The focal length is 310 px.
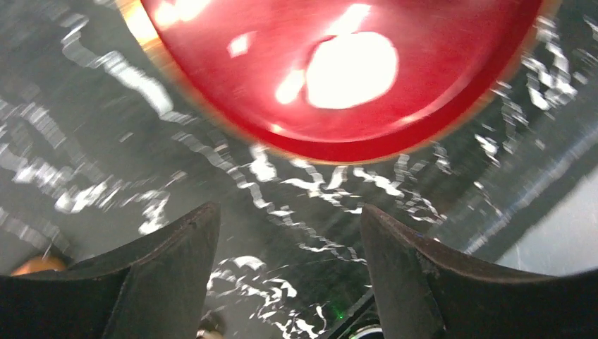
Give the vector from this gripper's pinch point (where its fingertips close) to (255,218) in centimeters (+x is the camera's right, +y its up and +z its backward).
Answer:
(-3.0, -2.1, -10.9)

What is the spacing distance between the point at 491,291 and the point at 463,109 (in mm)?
234

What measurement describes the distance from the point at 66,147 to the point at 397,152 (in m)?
0.243

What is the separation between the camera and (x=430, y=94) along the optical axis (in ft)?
0.828

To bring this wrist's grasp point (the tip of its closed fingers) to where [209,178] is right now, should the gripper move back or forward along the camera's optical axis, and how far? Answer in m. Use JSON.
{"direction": "forward", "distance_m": 0.085}

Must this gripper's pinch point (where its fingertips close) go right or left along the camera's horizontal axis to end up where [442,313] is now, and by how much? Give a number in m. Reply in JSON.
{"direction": "right", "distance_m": 0.036}

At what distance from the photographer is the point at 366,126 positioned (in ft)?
0.817

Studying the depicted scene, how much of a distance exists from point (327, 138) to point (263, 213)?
0.083 m

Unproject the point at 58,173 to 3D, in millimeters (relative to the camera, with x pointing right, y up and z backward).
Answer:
(-160, -1, -205)

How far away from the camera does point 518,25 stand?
0.761ft

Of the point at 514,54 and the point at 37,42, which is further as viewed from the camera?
the point at 514,54

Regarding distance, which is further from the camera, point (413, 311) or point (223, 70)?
point (223, 70)

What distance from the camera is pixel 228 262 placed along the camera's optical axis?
0.268m

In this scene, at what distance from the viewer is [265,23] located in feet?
0.659

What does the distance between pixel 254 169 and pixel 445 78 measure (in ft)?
0.570

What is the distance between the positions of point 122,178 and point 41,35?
0.097m

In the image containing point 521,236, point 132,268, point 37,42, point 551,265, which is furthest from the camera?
point 551,265

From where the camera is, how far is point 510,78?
273 millimetres

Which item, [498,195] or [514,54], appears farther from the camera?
[498,195]

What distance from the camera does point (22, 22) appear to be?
171 millimetres

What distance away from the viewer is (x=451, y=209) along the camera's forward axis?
1.036ft

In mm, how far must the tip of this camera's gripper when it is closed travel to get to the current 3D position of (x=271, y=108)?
99

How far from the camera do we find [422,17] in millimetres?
226

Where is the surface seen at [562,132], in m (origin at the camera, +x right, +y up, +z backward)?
(0.283, 0.042, -0.316)

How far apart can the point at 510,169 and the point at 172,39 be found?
0.339 m

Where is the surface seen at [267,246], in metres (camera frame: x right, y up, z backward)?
(-0.023, -0.066, -0.272)

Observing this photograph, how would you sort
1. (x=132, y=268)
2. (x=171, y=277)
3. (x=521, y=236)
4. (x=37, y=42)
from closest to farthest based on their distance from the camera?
(x=132, y=268) < (x=171, y=277) < (x=37, y=42) < (x=521, y=236)
